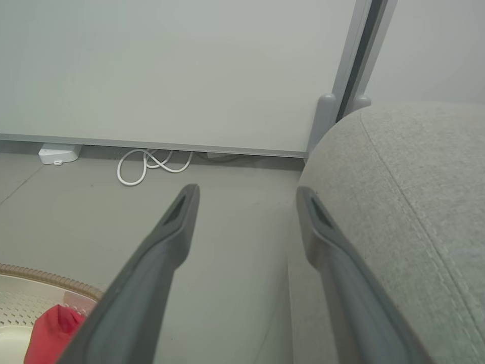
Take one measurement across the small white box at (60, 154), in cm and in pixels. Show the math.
Real span ~ 10.0 cm
Endpoints: (39, 153), (77, 155)
Span in pixels = sqrt((77 - 39)**2 + (155 - 153)**2) = 38 px
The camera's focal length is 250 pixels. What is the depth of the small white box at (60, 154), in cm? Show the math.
Distance from the camera = focal length * real span / span in pixels = 250 * 10.0 / 38 = 65.8 cm
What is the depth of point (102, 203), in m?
0.584
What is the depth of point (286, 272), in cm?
48.4
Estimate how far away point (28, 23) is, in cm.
46.8
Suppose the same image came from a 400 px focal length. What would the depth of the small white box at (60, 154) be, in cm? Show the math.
Distance from the camera = focal length * real span / span in pixels = 400 * 10.0 / 38 = 105.3 cm
